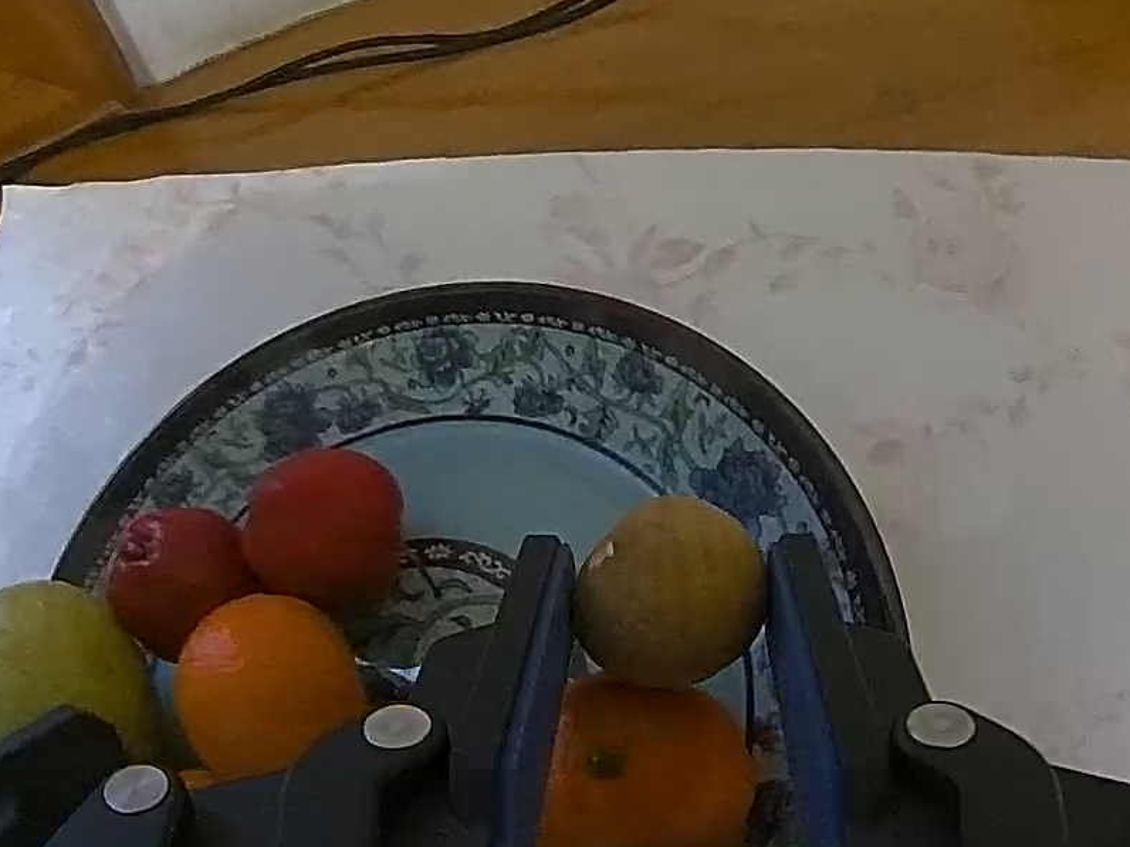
**Question:** Picture-wise, does getting the small brown fruit at x=666, y=589 to the blue patterned plate at x=528, y=362 require moving it down or up?
**Answer:** Up.

**Question:** Is the small brown fruit at x=666, y=589 narrow enough for gripper fingers that max out at 70 millimeters? Yes or no?
**Answer:** Yes.

**Question:** Does the orange at x=642, y=782 lie closer to the camera than the blue patterned plate at x=528, y=362, or farther from it?
**Answer:** Closer.

**Question:** In the image, does the orange at x=642, y=782 appear up or down from the small brown fruit at x=666, y=589?
**Answer:** Down.

**Question:** How does the blue patterned plate at x=528, y=362 compare with the small brown fruit at x=666, y=589 in distance from the camera? Answer farther or closer.
**Answer:** Farther.

